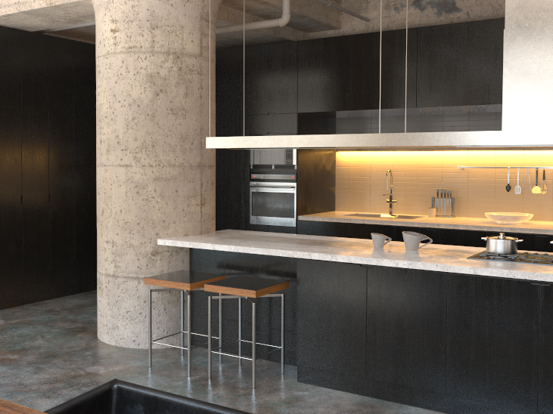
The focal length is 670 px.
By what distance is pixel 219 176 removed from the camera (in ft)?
28.1

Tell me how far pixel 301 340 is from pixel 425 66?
141 inches

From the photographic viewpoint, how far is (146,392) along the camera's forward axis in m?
2.51

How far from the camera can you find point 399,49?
7.21 metres

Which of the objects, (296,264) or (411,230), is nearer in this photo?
(296,264)

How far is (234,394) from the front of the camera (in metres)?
4.60

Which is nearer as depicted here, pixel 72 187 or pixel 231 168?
pixel 72 187

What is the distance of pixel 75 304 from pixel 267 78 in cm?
347

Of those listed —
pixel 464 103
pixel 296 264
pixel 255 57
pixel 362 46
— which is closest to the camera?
pixel 296 264

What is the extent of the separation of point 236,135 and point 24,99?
8.36ft

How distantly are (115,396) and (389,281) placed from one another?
2331 millimetres

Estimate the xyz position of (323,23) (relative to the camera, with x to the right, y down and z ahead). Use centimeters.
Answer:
(58, -229, 834)

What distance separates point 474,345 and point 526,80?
66.0 inches

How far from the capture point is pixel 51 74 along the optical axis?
7.52 m

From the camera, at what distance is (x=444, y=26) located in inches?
273

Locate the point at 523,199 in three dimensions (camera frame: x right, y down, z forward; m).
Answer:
(2.76, -0.08, 7.60)

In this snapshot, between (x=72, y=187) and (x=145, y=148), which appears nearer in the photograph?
(x=145, y=148)

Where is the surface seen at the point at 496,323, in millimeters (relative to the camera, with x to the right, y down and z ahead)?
(1325, 703, 4110)

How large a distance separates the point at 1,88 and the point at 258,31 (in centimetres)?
301

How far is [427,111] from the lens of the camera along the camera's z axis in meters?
7.65

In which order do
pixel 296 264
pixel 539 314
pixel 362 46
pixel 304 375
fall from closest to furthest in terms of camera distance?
1. pixel 539 314
2. pixel 304 375
3. pixel 296 264
4. pixel 362 46

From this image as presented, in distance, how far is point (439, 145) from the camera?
4.45m

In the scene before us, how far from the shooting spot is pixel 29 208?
7.36 meters
